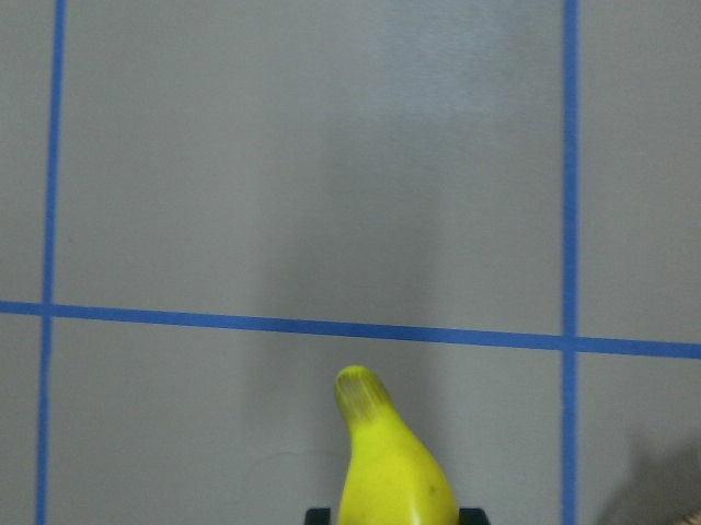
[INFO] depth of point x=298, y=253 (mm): 379
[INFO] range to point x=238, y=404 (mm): 386
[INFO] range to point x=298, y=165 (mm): 380
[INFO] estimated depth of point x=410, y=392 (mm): 362
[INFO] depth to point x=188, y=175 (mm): 396
